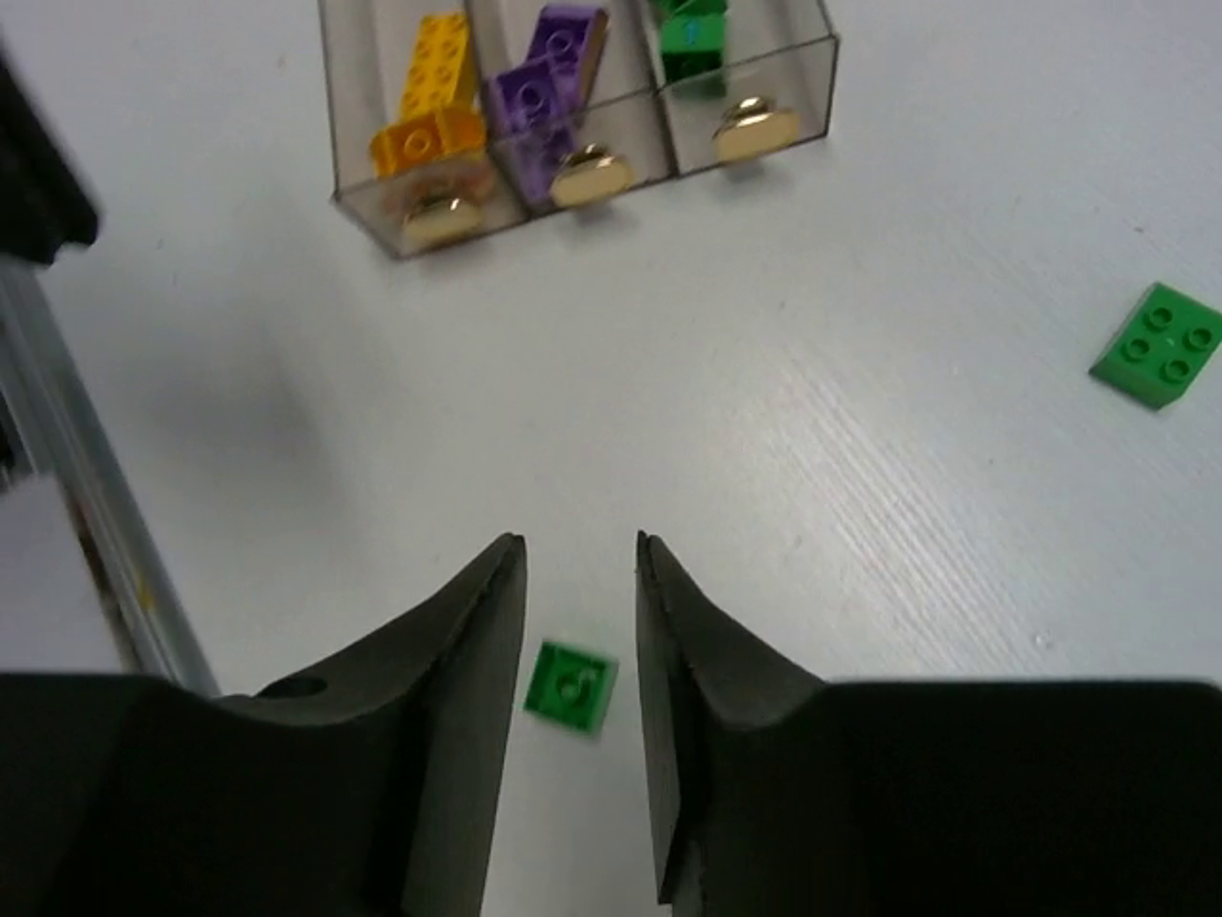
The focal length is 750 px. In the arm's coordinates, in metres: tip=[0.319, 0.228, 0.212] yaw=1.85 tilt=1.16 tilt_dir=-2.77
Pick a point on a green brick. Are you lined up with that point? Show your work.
Green brick: pixel (569, 682)
Where the gripper would land, going straight down: (692, 619)
Error right in the image ≈ -0.050 m
Error up in the image ≈ -0.027 m
Image right, in the arm's axes = (cos(yaw), sin(yaw)) = (cos(1.85), sin(1.85)) = (-0.276, 0.961)
Image up, in the arm's axes = (-sin(yaw), cos(yaw)) = (-0.961, -0.276)
Move = error right * image right + error up * image up = -0.050 * (-0.276, 0.961) + (-0.027) * (-0.961, -0.276) = (0.040, -0.041) m
Goal = tip + move = (0.319, 0.228) + (0.040, -0.041) = (0.359, 0.187) m
Length of the move = sqrt(0.040^2 + (-0.041)^2) = 0.057 m
Lined up (within 0.02 m)? 0.057 >= 0.02, so no
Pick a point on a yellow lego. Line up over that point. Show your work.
Yellow lego: pixel (443, 58)
Where the gripper would land, going straight down: (692, 619)
Error right in the image ≈ -0.125 m
Error up in the image ≈ 0.300 m
Image right, in the arm's axes = (cos(yaw), sin(yaw)) = (cos(1.85), sin(1.85)) = (-0.276, 0.961)
Image up, in the arm's axes = (-sin(yaw), cos(yaw)) = (-0.961, -0.276)
Move = error right * image right + error up * image up = -0.125 * (-0.276, 0.961) + 0.300 * (-0.961, -0.276) = (-0.254, -0.203) m
Goal = tip + move = (0.319, 0.228) + (-0.254, -0.203) = (0.065, 0.025) m
Length of the move = sqrt((-0.254)^2 + (-0.203)^2) = 0.325 m
Lined up before the move (within 0.02 m)? 0.325 >= 0.02, so no
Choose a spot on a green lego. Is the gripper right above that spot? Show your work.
Green lego: pixel (1152, 362)
Where the gripper would land, going straight down: (692, 619)
Error right in the image ≈ 0.192 m
Error up in the image ≈ 0.099 m
Image right, in the arm's axes = (cos(yaw), sin(yaw)) = (cos(1.85), sin(1.85)) = (-0.276, 0.961)
Image up, in the arm's axes = (-sin(yaw), cos(yaw)) = (-0.961, -0.276)
Move = error right * image right + error up * image up = 0.192 * (-0.276, 0.961) + 0.099 * (-0.961, -0.276) = (-0.148, 0.157) m
Goal = tip + move = (0.319, 0.228) + (-0.148, 0.157) = (0.171, 0.385) m
Length of the move = sqrt((-0.148)^2 + 0.157^2) = 0.216 m
Lined up (within 0.02 m)? 0.216 >= 0.02, so no
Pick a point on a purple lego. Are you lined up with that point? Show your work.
Purple lego: pixel (569, 33)
Where the gripper would land, going straight down: (692, 619)
Error right in the image ≈ -0.054 m
Error up in the image ≈ 0.304 m
Image right, in the arm's axes = (cos(yaw), sin(yaw)) = (cos(1.85), sin(1.85)) = (-0.276, 0.961)
Image up, in the arm's axes = (-sin(yaw), cos(yaw)) = (-0.961, -0.276)
Move = error right * image right + error up * image up = -0.054 * (-0.276, 0.961) + 0.304 * (-0.961, -0.276) = (-0.277, -0.136) m
Goal = tip + move = (0.319, 0.228) + (-0.277, -0.136) = (0.042, 0.092) m
Length of the move = sqrt((-0.277)^2 + (-0.136)^2) = 0.309 m
Lined up (within 0.02 m)? 0.309 >= 0.02, so no
